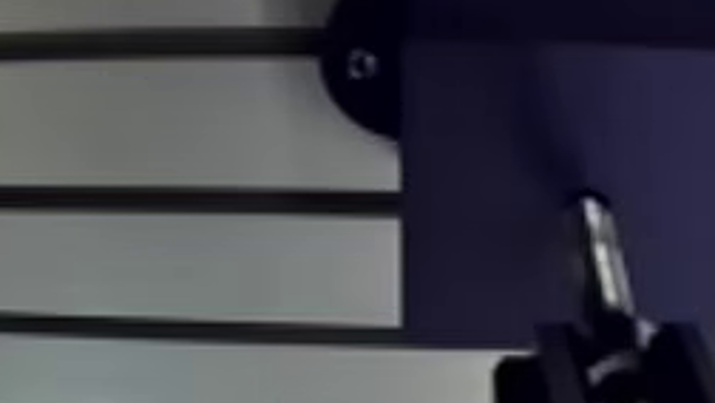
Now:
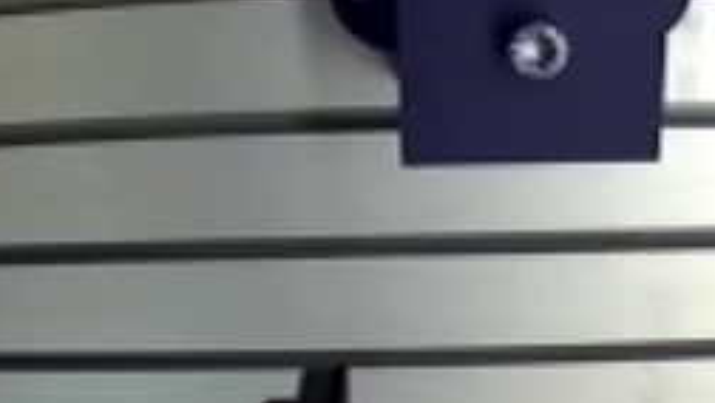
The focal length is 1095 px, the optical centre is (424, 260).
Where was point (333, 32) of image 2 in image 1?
[324, 107]
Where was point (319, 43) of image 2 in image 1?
[306, 116]
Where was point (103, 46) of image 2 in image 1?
[39, 106]
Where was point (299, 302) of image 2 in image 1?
[281, 387]
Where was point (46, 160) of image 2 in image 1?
out of view
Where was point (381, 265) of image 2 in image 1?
[378, 356]
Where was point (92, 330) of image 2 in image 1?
[45, 399]
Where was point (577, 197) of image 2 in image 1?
hidden
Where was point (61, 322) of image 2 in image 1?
[9, 389]
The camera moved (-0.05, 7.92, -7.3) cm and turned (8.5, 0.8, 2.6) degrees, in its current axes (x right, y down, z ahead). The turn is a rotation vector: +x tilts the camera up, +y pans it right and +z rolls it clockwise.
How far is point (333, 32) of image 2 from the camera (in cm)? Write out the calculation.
Match in image 1: (324, 107)
Lens distortion: small
Without the rotation = (324, 107) rotated by (-8.5, -0.8, -2.6) degrees = (306, 275)
Parallax in y = 275 - 32 = 243 px
Pixels from centre = 275 - 260 = 15 px
Depth = (focal length * move down - pixels from centre * move ahead) / parallax = (1095 * 7.92 - 15 * (-7.3)) / 243 = (8672.4 - (-109.5)) / 243 = 8781.9 / 243 = 36.1 cm
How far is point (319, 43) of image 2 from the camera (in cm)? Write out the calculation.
Match in image 1: (306, 116)
Lens distortion: small
Without the rotation = (306, 116) rotated by (-8.5, -0.8, -2.6) degrees = (289, 285)
Parallax in y = 285 - 43 = 242 px
Pixels from centre = 285 - 260 = 25 px
Depth = (focal length * move down - pixels from centre * move ahead) / parallax = (1095 * 7.92 - 25 * (-7.3)) / 242 = (8672.4 - (-182.5)) / 242 = 8854.9 / 242 = 36.6 cm
